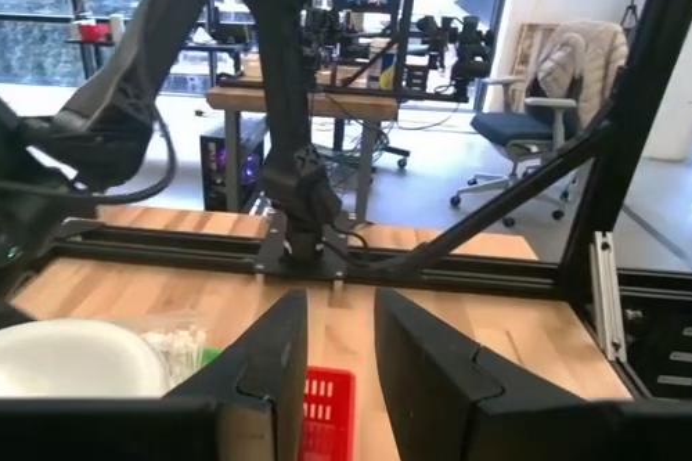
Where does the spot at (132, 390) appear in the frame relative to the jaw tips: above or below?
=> Below
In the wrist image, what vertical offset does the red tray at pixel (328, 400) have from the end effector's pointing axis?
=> Down: 226 millimeters
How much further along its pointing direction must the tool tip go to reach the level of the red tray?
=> 229 millimeters
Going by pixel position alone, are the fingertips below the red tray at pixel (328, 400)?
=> No
